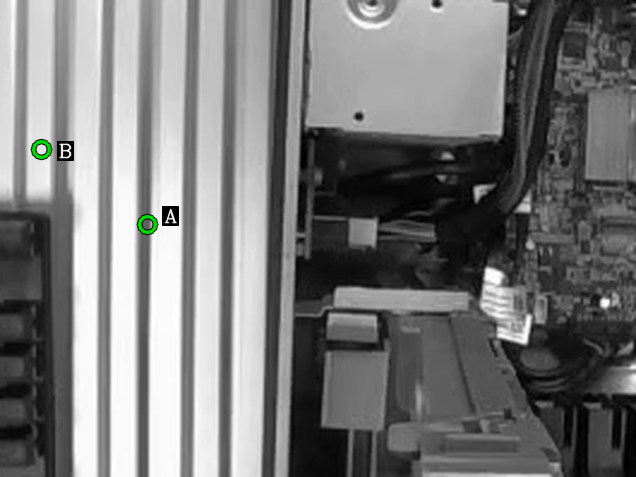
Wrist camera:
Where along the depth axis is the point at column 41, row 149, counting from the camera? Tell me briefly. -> Estimated at 47.2 centimetres.
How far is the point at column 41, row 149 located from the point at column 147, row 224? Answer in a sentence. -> It's about 6.2 centimetres.
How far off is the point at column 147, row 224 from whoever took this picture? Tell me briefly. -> Maybe 47.5 centimetres.
